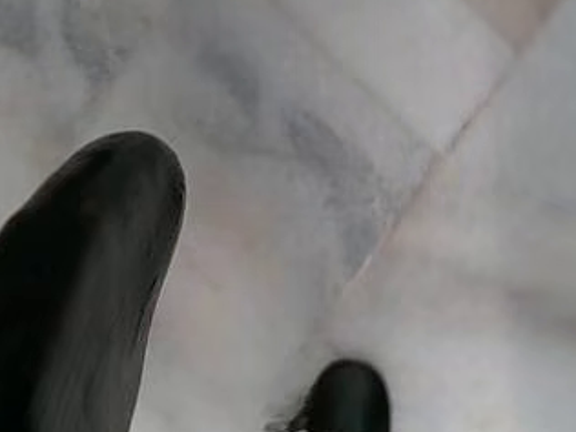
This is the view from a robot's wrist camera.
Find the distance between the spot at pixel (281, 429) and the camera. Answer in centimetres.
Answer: In camera coordinates, the spot at pixel (281, 429) has a depth of 64.6 centimeters.
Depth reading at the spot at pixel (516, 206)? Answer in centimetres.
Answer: The z-distance from the camera to the spot at pixel (516, 206) is 62.2 centimeters.
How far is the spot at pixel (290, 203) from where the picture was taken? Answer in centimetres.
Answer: In camera coordinates, the spot at pixel (290, 203) has a depth of 64.4 centimeters.
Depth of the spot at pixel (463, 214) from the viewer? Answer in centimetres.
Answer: Judging by eye, the spot at pixel (463, 214) is 62.7 centimeters from the camera.
